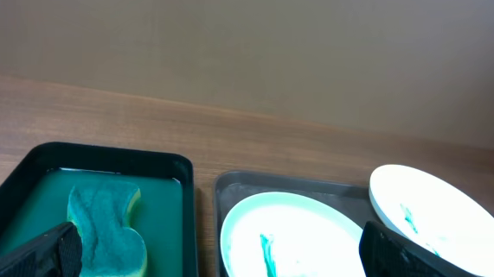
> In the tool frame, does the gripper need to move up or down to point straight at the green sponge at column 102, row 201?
It's down in the gripper's frame.
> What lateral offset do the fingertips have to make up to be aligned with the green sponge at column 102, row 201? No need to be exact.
For the green sponge at column 102, row 201: 12 centimetres left.
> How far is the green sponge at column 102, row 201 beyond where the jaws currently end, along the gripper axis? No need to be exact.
Roughly 15 centimetres.
